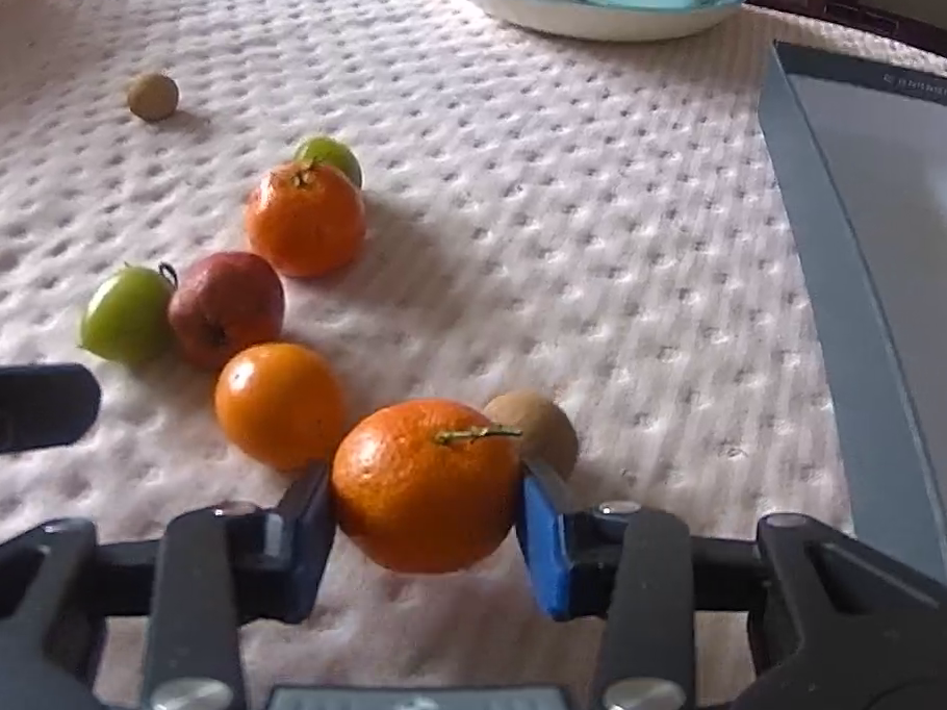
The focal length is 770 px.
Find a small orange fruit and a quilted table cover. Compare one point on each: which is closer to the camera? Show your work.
Small orange fruit: at (421, 476), depth ≈ 12.5 cm
Quilted table cover: at (578, 227), depth ≈ 27.8 cm
Compare the depths: 12.5 < 27.8
Answer: small orange fruit
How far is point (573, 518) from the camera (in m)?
0.100
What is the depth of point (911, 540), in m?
0.136
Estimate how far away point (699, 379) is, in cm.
21.8
